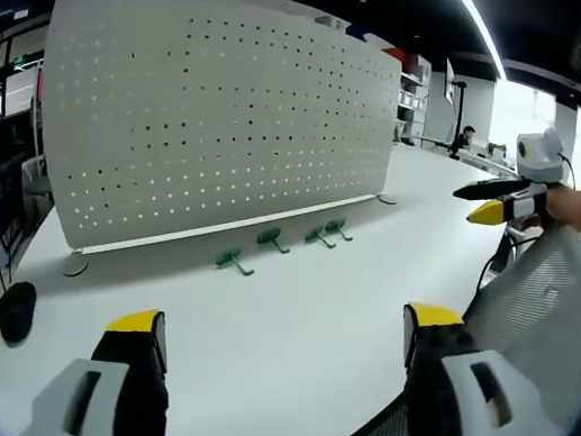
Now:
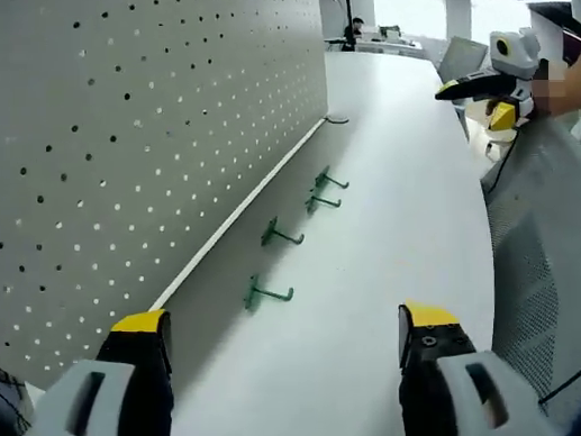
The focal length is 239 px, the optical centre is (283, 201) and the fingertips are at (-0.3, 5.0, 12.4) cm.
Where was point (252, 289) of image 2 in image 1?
[229, 256]
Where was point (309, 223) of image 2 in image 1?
[302, 247]
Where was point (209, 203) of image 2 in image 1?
[242, 198]
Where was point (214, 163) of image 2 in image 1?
[257, 174]
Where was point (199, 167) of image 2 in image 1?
[246, 171]
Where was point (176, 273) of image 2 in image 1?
[186, 229]
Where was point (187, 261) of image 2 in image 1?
[197, 226]
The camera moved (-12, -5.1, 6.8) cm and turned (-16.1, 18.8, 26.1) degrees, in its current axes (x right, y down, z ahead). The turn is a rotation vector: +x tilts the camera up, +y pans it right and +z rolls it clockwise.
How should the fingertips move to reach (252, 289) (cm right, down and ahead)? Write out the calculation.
Match in image 1: (229, 256)
Lens distortion: small
Corrected for the turn = (229, 256) rotated by (16.1, -18.8, -26.1) degrees = (162, 230)
Parallax in x = 162 - 252 = -90 px
Pixels from centre = 162 - 283 = -121 px
Depth = (focal length * move right - pixels from centre * move ahead) / parallax = (239 * (-12) - (-121) * 6.8) / (-90) = (-2868 - (-822.8)) / (-90) = -2045.2 / (-90) = 22.7 cm
Right of the camera: about -3.1 cm
Down from the camera: about 8.9 cm
Offset = (right, down, depth) - fingertips = (-3.1, 8.9, 22.7) - (-0.3, 5.0, 12.4) = (-2.8, 3.9, 10.3) cm
Between the fingers? no
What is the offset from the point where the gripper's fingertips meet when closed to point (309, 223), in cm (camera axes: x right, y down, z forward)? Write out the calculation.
Match in image 1: (302, 247)
Lens distortion: small
Corrected for the turn = (302, 247) rotated by (16.1, -18.8, -26.1) degrees = (228, 186)
Parallax in x = 228 - 309 = -81 px
Pixels from centre = 228 - 283 = -55 px
Depth = (focal length * move right - pixels from centre * move ahead) / parallax = (239 * (-12) - (-55) * 6.8) / (-81) = (-2868 - (-374)) / (-81) = -2494 / (-81) = 30.8 cm
Right of the camera = (x - centre x) * depth / focal length = (309 - 283) * 30.8 / 239 = 3.4 cm
Down from the camera = (y - centre y) * depth / focal length = (223 - 201) * 30.8 / 239 = 2.8 cm
Offset = (right, down, depth) - fingertips = (3.4, 2.8, 30.8) - (-0.3, 5.0, 12.4) = (3.7, -2.2, 18.4) cm
Between the fingers? no
